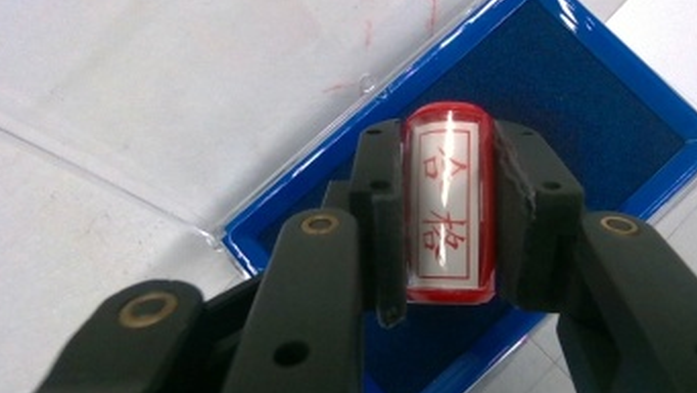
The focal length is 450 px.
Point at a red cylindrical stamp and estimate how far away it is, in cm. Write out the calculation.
Pixel: (448, 125)
Edges: (448, 103), (448, 301)
Span in the image = 301 - 103 = 198 px
True span ≈ 4.8 cm
Depth = focal length × true span / span in the image = 450 × 4.8 / 198 = 10.9 cm
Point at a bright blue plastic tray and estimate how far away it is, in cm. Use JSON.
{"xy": [530, 60], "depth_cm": 13.9}
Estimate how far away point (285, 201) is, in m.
0.135
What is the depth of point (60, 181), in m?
0.156
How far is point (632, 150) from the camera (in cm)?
13.3
